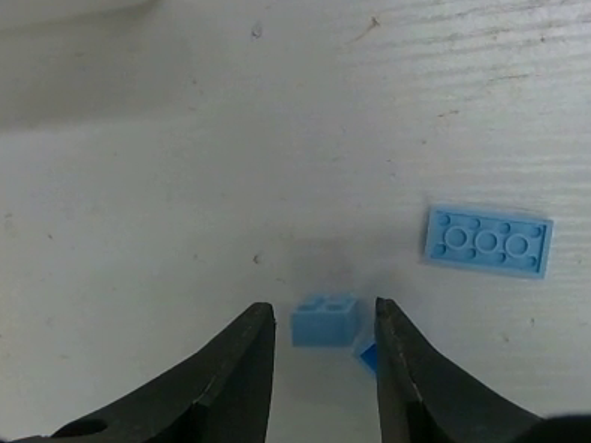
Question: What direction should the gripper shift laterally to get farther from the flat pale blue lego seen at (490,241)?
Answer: Left.

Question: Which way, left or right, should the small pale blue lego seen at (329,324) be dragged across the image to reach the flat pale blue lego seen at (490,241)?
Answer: Right.

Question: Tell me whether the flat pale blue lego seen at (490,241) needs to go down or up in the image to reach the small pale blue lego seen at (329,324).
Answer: Down.

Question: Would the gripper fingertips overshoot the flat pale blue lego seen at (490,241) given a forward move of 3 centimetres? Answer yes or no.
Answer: Yes.

